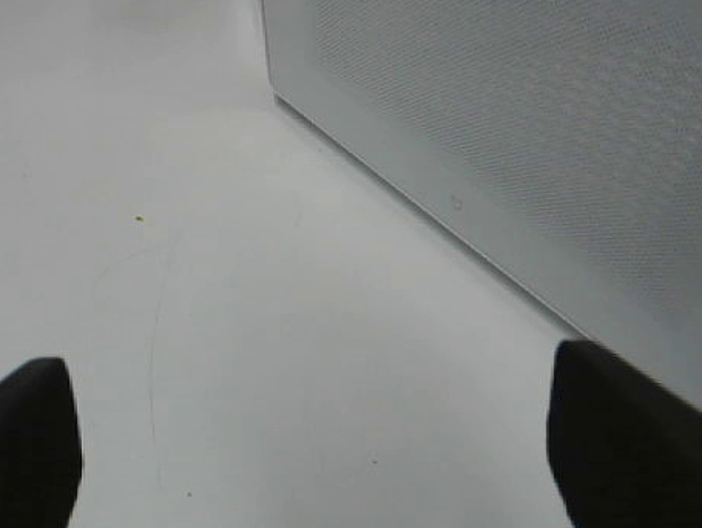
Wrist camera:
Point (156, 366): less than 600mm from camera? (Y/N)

Y

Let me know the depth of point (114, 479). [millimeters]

Around 377mm.

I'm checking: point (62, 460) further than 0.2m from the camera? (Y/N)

N

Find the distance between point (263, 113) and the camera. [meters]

It's about 0.545m away.

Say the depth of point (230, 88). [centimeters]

I'd estimate 56.3cm.

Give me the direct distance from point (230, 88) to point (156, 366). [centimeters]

Just about 23.9cm.

